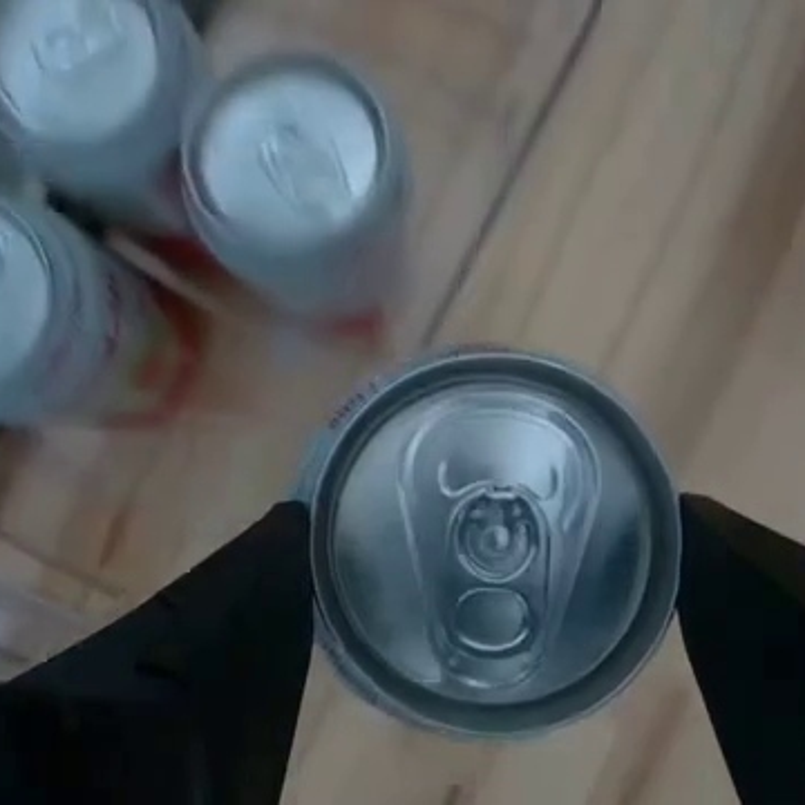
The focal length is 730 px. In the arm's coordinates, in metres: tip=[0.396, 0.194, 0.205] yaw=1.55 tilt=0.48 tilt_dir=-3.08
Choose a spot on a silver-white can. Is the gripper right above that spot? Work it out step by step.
Silver-white can: pixel (14, 327)
Going straight down, the gripper lands at: (476, 536)
Error right in the picture ≈ -0.116 m
Error up in the picture ≈ 0.051 m
Picture right, in the arm's axes = (cos(yaw), sin(yaw)) = (cos(1.55), sin(1.55)) = (0.021, 1.000)
Picture up, in the arm's axes = (-sin(yaw), cos(yaw)) = (-1.000, 0.021)
Move = error right × picture right + error up × picture up = -0.116 × (0.021, 1.000) + 0.051 × (-1.000, 0.021) = (-0.053, -0.115) m
New position = tip + move = (0.396, 0.194) + (-0.053, -0.115) = (0.343, 0.079) m
Length of the move = √((-0.053)² + (-0.115)²) = 0.127 m
Lined up (within 0.02 m)? 0.127 ≥ 0.02, so no
